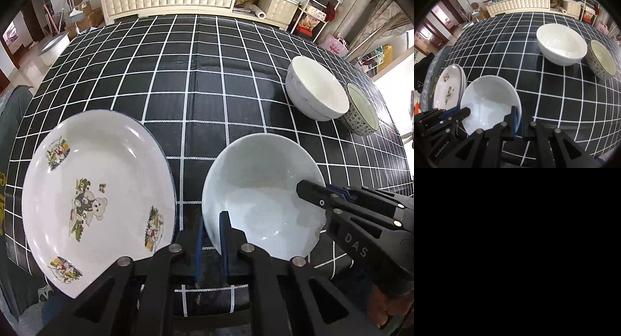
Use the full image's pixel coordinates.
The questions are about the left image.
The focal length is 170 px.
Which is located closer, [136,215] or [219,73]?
[136,215]

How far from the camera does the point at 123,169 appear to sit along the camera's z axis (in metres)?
0.14

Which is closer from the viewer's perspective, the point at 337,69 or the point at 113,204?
the point at 113,204

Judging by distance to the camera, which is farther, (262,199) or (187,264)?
(262,199)

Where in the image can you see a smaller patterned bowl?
[361,110]

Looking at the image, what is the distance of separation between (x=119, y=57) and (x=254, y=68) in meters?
0.24

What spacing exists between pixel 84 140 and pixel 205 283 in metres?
0.19

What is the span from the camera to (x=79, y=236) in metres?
0.12

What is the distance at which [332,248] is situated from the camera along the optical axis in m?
0.16

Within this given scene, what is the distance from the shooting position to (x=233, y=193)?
153 mm

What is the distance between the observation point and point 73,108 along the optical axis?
183 millimetres

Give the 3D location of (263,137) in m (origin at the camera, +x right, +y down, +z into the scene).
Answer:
(0.048, -0.026, 0.137)

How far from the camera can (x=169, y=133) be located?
18.5 centimetres

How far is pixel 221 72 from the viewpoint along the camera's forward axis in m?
0.22

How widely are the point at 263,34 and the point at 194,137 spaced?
348 mm

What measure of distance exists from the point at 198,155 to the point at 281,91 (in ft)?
0.57

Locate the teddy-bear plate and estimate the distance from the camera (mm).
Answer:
[99, 196], 133 mm

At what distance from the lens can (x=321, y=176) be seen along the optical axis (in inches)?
5.10

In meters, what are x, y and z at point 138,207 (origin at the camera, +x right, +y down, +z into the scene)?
(-0.060, 0.035, 0.135)
